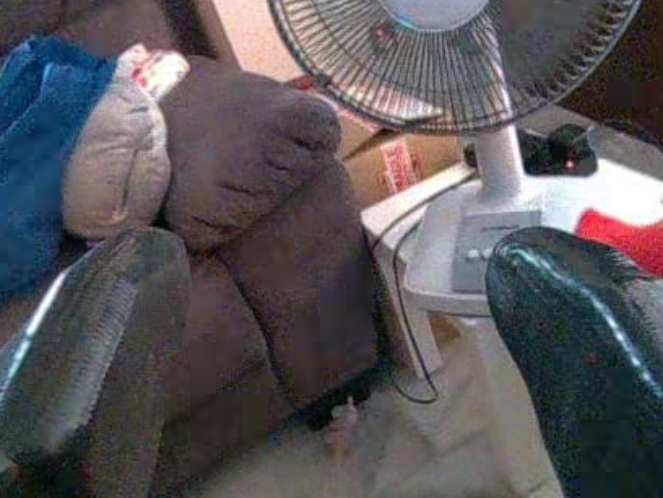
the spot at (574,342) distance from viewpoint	3.2 inches
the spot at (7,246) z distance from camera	34.6 inches
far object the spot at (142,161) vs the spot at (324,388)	the spot at (324,388)
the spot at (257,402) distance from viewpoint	40.7 inches
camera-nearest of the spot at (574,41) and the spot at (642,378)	the spot at (642,378)
